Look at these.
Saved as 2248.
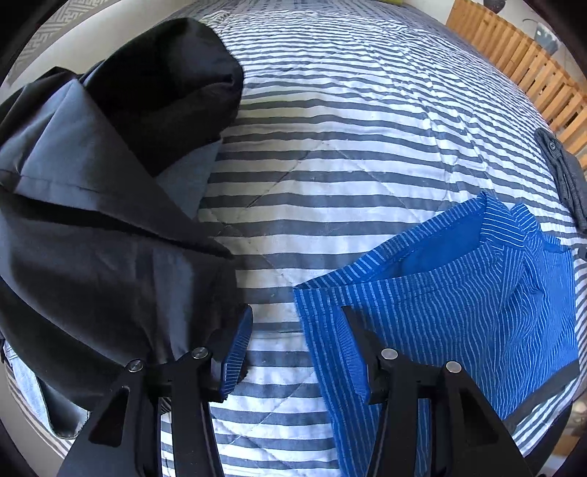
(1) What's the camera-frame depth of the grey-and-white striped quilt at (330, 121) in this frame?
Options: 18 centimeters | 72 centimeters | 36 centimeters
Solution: 18 centimeters
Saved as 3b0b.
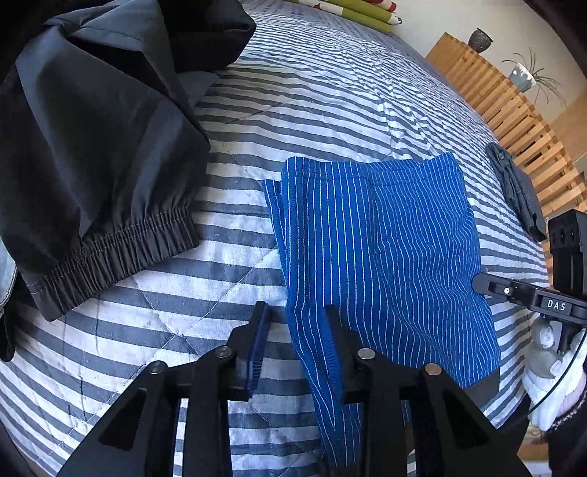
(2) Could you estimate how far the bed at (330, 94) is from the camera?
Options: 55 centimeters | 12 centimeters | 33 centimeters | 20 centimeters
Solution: 20 centimeters
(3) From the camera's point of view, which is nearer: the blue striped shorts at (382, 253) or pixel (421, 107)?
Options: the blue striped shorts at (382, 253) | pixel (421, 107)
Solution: the blue striped shorts at (382, 253)
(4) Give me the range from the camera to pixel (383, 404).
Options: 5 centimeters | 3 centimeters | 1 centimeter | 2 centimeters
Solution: 5 centimeters
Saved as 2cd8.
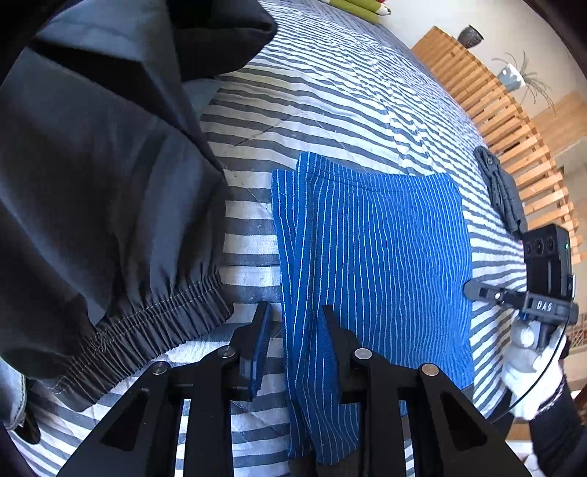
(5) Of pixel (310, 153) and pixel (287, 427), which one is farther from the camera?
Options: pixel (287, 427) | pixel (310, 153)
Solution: pixel (310, 153)
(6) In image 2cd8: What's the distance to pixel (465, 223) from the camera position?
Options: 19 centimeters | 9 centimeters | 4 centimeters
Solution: 19 centimeters
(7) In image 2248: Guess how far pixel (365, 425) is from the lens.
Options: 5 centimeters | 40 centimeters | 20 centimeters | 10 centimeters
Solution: 10 centimeters
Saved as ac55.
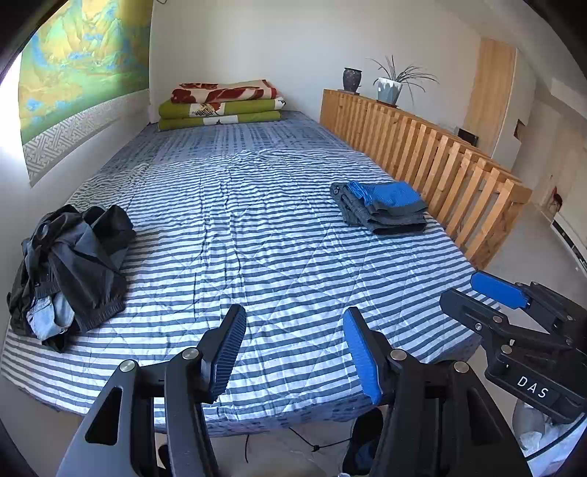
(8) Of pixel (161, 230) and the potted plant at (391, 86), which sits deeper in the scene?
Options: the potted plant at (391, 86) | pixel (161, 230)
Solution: the potted plant at (391, 86)
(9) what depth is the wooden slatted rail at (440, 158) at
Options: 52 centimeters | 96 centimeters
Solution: 52 centimeters
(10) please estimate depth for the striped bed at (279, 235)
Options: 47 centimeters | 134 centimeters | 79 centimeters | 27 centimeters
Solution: 47 centimeters
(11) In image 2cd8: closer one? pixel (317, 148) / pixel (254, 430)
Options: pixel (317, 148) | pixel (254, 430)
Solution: pixel (254, 430)
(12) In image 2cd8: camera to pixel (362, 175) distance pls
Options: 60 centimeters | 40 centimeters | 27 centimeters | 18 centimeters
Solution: 18 centimeters
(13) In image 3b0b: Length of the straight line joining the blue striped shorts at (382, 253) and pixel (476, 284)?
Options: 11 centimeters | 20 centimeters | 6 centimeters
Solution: 11 centimeters
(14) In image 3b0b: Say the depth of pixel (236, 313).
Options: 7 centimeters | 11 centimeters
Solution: 11 centimeters
